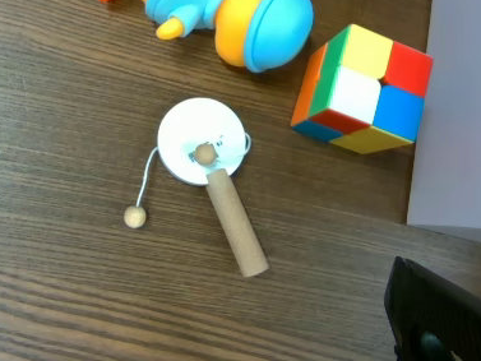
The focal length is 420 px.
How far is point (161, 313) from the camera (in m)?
0.224
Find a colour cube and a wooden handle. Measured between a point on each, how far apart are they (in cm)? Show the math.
Colour cube: at (359, 107), depth ≈ 20.8 cm
Wooden handle: at (239, 232), depth ≈ 22.1 cm
Difference across the image ≈ 8.8 cm
Depth difference = 22.1 - 20.8 = 1.3 cm
Total distance = √(difference across the image² + depth difference²) = √(8.8² + 1.3²) = 8.9 cm
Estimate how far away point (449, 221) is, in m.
0.222
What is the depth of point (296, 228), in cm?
24.3
